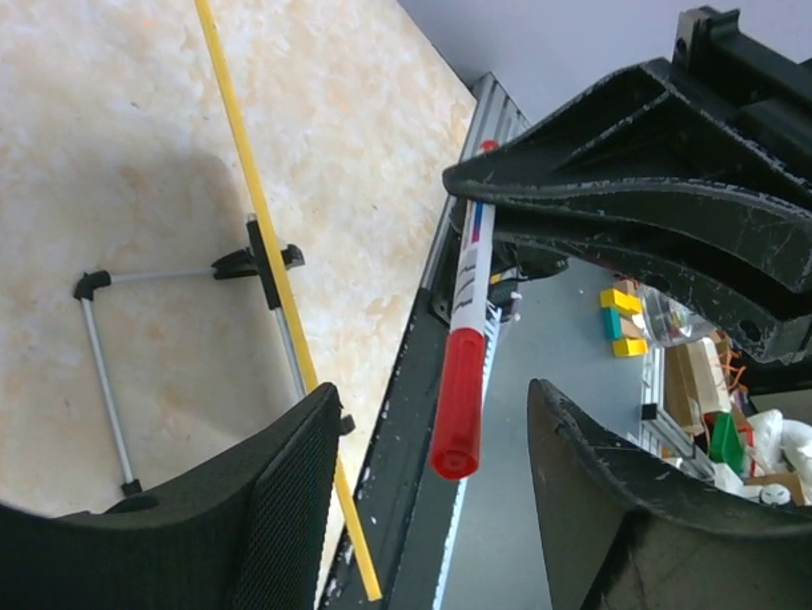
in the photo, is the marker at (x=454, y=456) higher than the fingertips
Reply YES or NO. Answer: NO
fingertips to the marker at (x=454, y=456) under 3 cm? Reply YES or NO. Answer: YES
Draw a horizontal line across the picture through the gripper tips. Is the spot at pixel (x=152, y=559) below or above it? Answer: below
